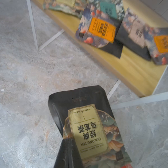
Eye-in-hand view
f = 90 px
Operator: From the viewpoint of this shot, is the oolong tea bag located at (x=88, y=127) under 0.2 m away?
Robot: yes
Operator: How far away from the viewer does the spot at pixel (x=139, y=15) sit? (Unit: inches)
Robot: 9.4 in
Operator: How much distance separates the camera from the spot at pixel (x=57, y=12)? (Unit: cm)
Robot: 18.1 cm
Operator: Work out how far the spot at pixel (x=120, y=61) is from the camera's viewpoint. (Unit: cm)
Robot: 18.9 cm
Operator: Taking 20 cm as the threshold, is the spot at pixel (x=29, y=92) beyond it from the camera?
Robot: yes
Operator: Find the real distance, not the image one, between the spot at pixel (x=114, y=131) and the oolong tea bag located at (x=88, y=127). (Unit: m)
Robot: 0.034 m
